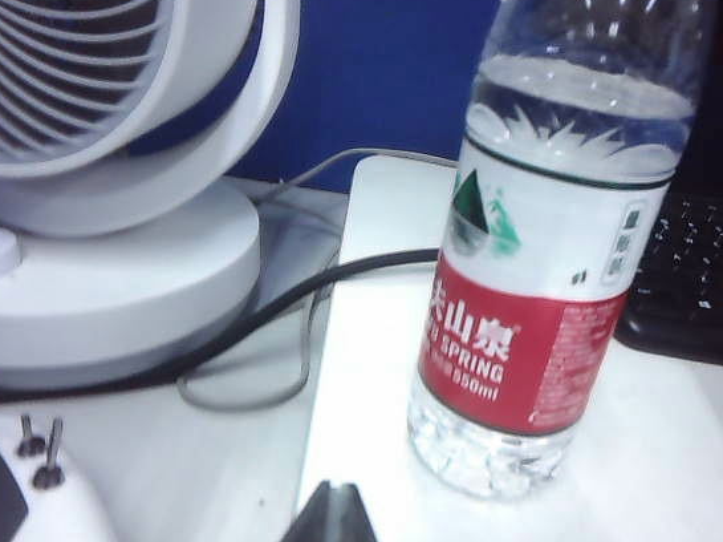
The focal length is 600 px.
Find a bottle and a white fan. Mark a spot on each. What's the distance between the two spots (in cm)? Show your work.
Bottle: pixel (584, 98), depth ≈ 15.7 cm
White fan: pixel (109, 259), depth ≈ 32.1 cm
Gap across the image ≈ 20.6 cm
Depth gap = 32.1 − 15.7 = 16.4 cm
Distance = √(gap across the image² + depth gap²) = √(20.6² + 16.4²) = 26.3 cm
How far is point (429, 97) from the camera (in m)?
0.525
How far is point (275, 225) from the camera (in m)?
0.496
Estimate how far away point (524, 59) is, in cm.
16.2
